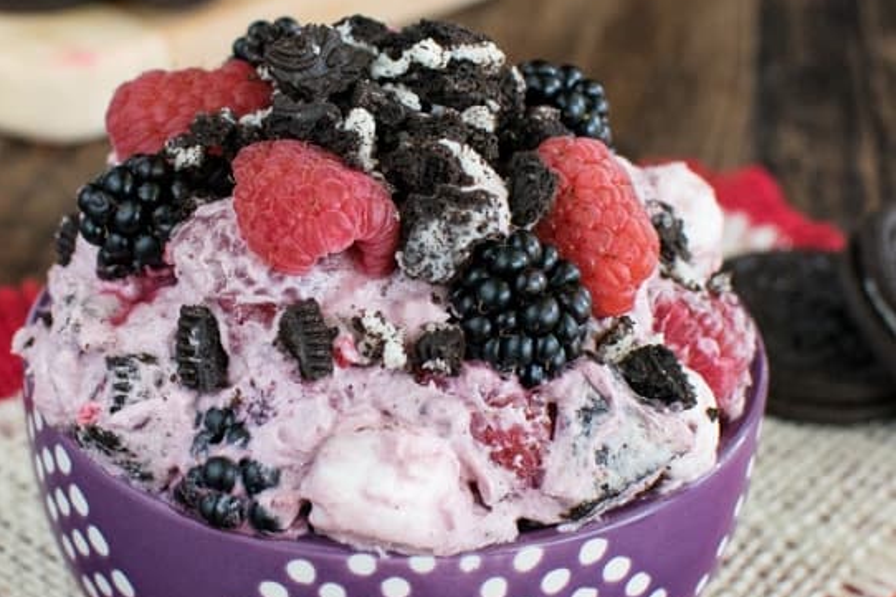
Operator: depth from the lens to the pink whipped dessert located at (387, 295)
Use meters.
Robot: I'd say 0.402 meters.
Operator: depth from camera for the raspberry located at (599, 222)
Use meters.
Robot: Close to 0.403 meters.
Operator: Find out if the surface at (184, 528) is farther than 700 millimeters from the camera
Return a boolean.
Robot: false
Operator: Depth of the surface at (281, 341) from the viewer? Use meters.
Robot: Depth: 0.396 meters.
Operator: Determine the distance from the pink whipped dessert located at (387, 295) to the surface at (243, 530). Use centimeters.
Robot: ~3.9 centimeters
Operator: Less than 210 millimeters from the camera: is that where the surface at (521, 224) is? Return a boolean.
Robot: false
